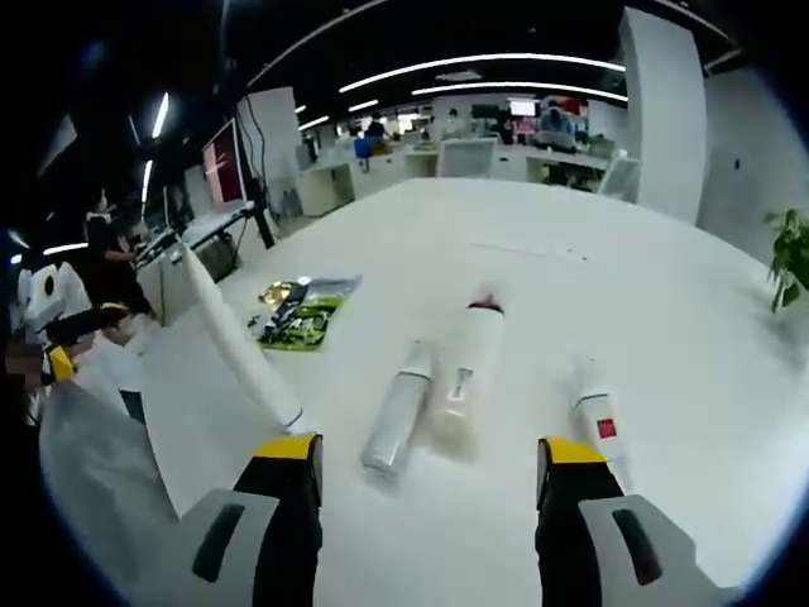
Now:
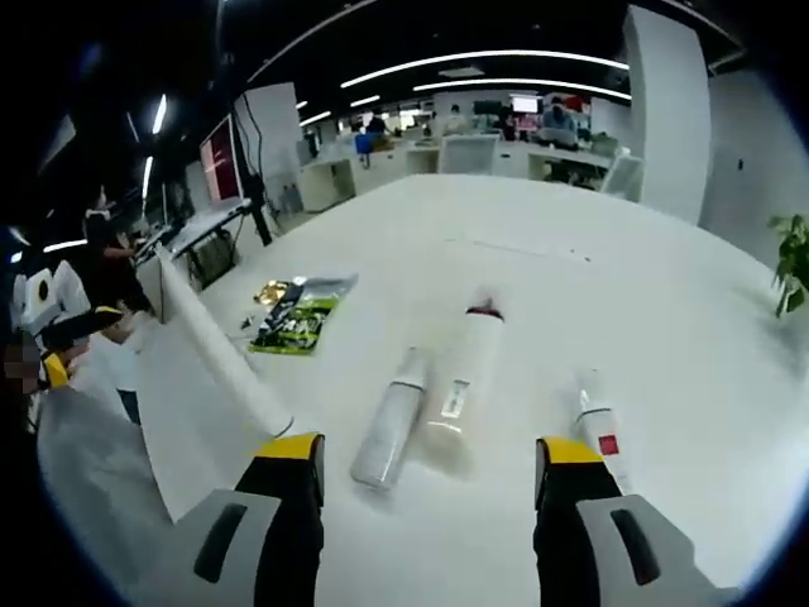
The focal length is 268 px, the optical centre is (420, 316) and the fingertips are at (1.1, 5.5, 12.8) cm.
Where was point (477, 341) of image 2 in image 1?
[479, 335]
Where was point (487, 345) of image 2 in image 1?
[488, 338]
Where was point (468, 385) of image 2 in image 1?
[472, 373]
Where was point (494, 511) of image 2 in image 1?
[498, 496]
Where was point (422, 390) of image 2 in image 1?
[429, 379]
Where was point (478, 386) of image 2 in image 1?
[481, 377]
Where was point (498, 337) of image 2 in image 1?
[499, 330]
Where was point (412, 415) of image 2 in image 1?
[419, 403]
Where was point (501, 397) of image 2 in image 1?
[502, 388]
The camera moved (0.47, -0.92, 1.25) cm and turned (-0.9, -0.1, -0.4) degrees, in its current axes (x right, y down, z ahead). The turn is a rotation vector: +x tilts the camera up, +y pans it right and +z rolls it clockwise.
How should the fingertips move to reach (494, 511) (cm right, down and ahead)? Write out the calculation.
Match in image 1: (498, 496)
Lens distortion: too large to triangulate
Estimated depth ≈ 14.3 cm
Right of the camera ≈ 5.1 cm
Down from the camera ≈ 13.4 cm
Offset = (right, down, depth) − fingertips = (5.1, 13.4, 14.3) − (1.1, 5.5, 12.8) = (4.0, 7.9, 1.5) cm
Between the fingers? no
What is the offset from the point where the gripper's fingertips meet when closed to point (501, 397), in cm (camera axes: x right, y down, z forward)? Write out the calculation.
Match in image 1: (502, 388)
Lens distortion: too large to triangulate
Estimated depth ≈ 21.6 cm
Right of the camera ≈ 6.9 cm
Down from the camera ≈ 7.0 cm
Offset = (right, down, depth) − fingertips = (6.9, 7.0, 21.6) − (1.1, 5.5, 12.8) = (5.8, 1.5, 8.8) cm
Between the fingers? no
